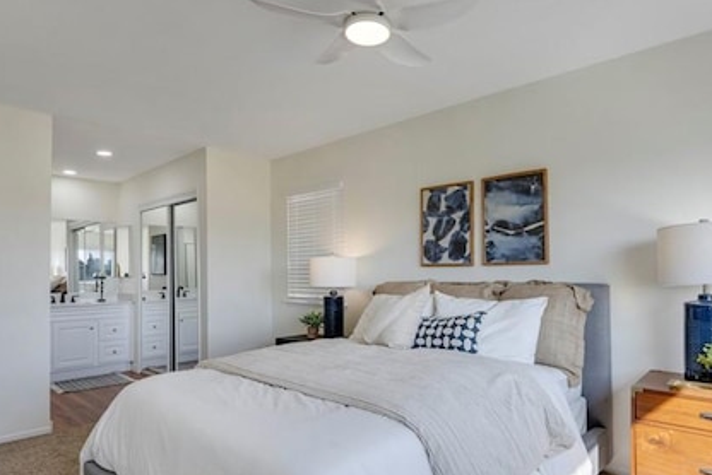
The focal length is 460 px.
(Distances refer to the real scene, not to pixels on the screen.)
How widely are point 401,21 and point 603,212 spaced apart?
66.5 inches

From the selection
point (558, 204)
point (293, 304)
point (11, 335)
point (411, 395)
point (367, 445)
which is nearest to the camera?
point (367, 445)

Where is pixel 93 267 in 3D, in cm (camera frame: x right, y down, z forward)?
(-339, 41, 608)

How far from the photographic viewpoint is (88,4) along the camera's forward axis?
2.28 m

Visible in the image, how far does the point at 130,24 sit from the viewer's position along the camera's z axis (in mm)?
2450

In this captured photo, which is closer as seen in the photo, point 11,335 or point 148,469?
point 148,469

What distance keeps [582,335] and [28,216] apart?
3.99m

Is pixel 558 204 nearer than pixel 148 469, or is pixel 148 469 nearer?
pixel 148 469

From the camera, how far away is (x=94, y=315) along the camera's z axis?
217 inches

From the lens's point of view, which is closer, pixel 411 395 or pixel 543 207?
pixel 411 395

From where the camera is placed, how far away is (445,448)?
1434mm

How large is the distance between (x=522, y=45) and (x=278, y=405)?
2.28m

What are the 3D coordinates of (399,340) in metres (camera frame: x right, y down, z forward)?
(0.28, 0.65, 2.80)

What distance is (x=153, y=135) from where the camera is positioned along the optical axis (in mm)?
4308

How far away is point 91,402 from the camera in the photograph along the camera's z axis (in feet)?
14.5

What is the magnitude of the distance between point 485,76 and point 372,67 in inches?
29.0

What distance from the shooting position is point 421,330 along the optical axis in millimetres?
2736

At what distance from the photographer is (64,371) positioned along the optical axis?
17.3 ft

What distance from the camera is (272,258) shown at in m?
5.12

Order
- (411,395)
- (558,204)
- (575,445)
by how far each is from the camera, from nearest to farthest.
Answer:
(411,395) → (575,445) → (558,204)

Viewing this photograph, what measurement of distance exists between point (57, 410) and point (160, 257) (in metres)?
2.14

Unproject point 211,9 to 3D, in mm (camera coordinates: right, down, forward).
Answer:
(-684, -1085, 2304)

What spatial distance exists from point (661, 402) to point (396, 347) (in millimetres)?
1382
